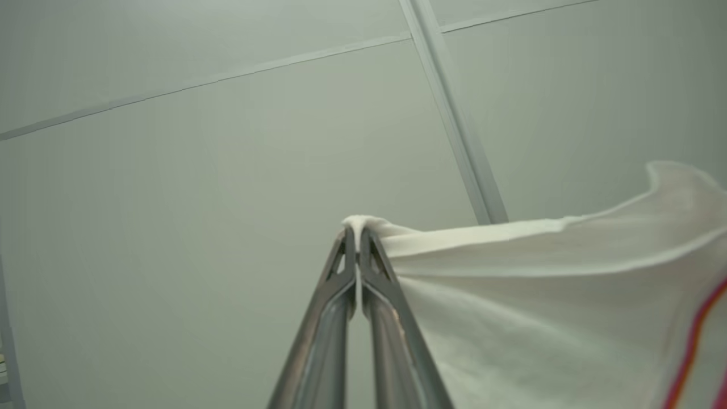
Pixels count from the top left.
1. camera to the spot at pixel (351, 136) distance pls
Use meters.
0.598 m.
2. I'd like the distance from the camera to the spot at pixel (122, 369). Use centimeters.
50.0 cm.
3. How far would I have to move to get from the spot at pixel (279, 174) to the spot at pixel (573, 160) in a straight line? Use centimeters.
66.0 cm.
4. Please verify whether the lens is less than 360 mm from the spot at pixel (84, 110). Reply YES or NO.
NO.
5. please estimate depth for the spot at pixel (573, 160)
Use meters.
0.626 m.
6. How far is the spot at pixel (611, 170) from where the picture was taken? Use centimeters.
62.8 cm.
